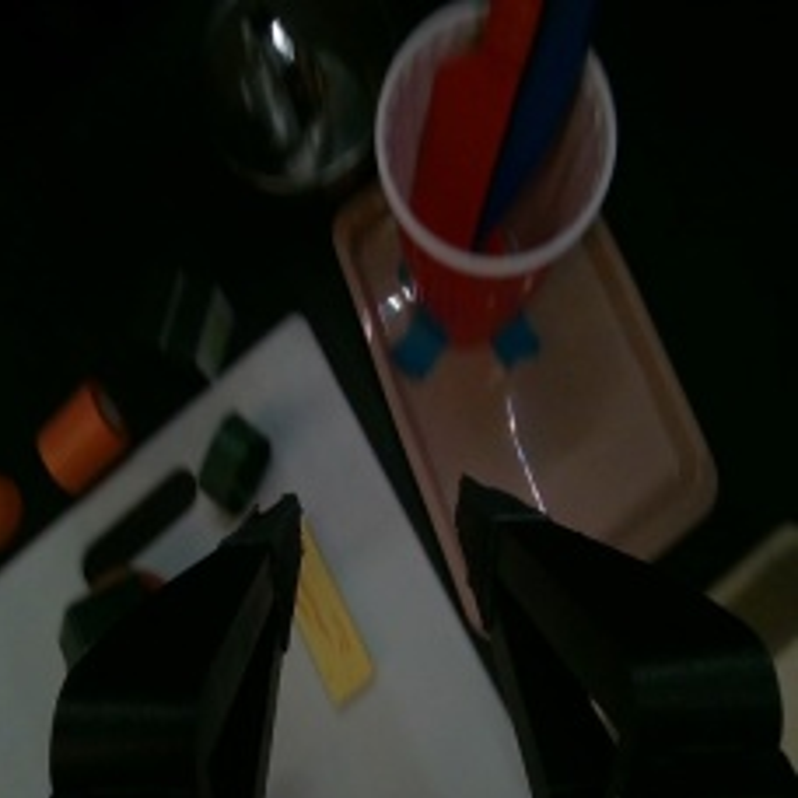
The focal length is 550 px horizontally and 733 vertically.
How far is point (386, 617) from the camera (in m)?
0.309
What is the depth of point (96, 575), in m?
0.336
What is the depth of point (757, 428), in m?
0.301
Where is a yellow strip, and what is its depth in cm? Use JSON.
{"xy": [341, 659], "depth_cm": 29.8}
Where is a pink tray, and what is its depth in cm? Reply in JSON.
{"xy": [596, 432], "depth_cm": 31.2}
